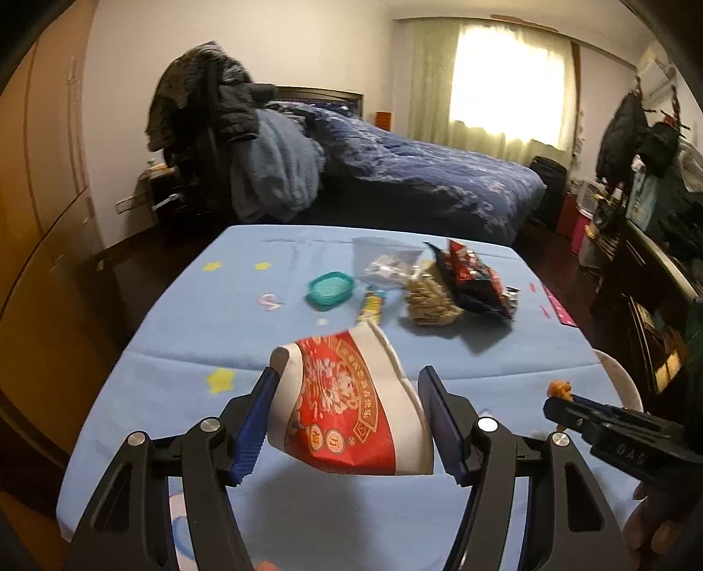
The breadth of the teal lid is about 6 cm.
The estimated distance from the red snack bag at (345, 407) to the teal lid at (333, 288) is 22 cm.
